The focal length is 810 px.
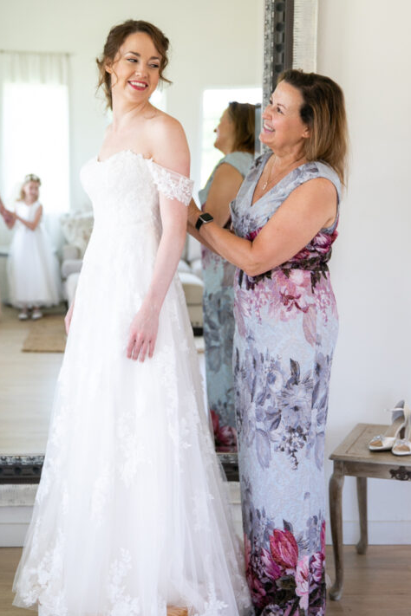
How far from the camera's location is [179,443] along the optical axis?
224 cm

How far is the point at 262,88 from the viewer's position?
284 cm

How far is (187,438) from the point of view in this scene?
2.26 metres

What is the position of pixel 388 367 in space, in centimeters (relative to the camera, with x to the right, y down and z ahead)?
(69, 23, 308)

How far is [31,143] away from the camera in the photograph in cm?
279

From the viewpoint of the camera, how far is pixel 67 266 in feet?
9.29

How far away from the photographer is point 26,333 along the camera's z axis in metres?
2.90

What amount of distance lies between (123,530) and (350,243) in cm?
139

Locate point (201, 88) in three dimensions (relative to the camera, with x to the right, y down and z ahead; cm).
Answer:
(-1, -76, 277)

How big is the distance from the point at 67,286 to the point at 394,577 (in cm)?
154

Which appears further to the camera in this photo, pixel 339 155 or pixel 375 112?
pixel 375 112

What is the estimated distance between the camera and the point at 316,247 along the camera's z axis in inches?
91.4

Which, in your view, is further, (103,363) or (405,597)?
(405,597)

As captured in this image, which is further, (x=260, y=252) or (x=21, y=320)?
(x=21, y=320)

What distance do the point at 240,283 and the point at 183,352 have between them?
0.29m

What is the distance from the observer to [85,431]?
2239mm

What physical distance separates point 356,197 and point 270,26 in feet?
2.25

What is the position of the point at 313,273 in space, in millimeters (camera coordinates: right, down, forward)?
(310, -100, 2338)

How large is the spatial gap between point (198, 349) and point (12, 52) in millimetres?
1204

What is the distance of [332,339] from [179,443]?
0.55 m

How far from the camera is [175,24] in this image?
2.76 meters
